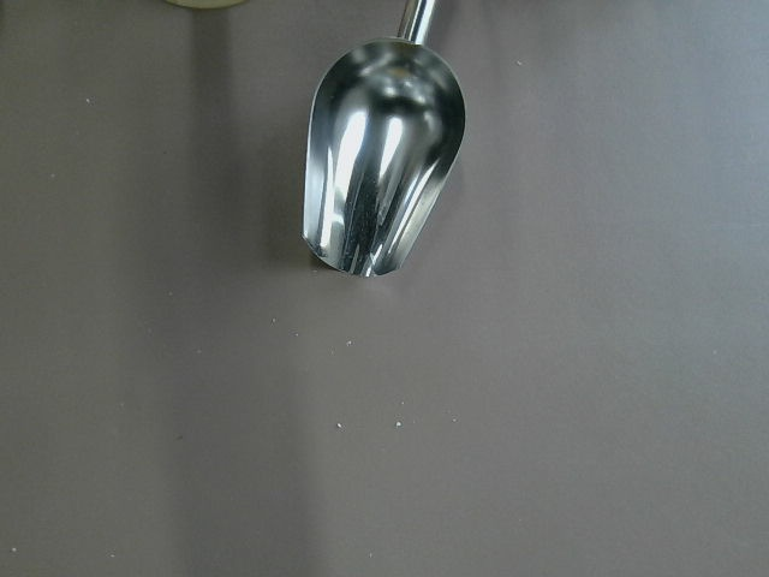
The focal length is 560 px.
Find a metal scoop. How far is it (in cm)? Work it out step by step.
Pixel: (379, 170)
Endpoints: (309, 127), (459, 146)
Size in pixels = √((459 - 309)² + (146 - 127)²) = 151 px
True size ≈ 9.5 cm
Distance = focal length · true size / size in pixels = 560 · 9.5 / 151 = 35.2 cm
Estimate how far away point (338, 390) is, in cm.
37.5
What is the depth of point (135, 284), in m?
0.38
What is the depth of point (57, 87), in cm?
38.5
